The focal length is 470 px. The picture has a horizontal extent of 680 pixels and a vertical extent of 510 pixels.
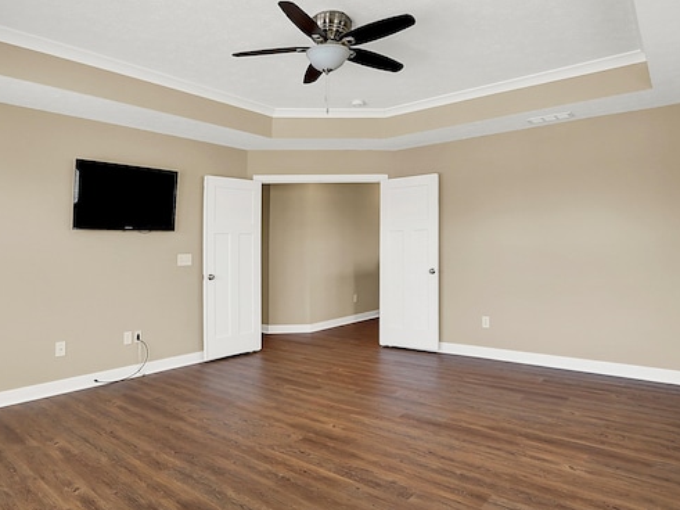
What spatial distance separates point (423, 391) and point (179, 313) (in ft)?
8.75

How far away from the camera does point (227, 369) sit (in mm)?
4938

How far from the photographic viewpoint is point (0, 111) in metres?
3.68

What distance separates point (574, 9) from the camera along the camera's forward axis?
10.1 feet

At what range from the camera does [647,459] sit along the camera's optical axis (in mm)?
2932

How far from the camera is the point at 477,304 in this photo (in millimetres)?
5535

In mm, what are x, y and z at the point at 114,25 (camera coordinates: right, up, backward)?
(-1556, 1578, -3164)

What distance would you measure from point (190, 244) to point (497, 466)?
3739mm

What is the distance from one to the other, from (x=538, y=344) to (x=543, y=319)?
0.91 feet

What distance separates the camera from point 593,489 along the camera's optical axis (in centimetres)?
256

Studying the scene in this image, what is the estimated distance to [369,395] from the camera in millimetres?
4094

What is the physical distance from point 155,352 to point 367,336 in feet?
9.89

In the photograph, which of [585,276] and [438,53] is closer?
[438,53]

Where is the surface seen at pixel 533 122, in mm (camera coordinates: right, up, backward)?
(1957, 1341, -4880)

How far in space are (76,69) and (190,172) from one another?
1.71 meters

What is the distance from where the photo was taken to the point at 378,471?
8.92ft

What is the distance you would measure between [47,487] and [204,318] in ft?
9.25

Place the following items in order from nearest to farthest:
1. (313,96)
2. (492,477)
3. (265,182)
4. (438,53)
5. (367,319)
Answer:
(492,477) → (438,53) → (313,96) → (265,182) → (367,319)

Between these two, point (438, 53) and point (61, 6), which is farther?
point (438, 53)

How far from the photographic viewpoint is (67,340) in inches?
162

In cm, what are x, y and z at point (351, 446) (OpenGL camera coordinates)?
(7, -122, -305)

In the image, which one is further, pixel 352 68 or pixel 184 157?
pixel 184 157

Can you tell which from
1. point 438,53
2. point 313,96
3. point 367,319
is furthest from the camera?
point 367,319
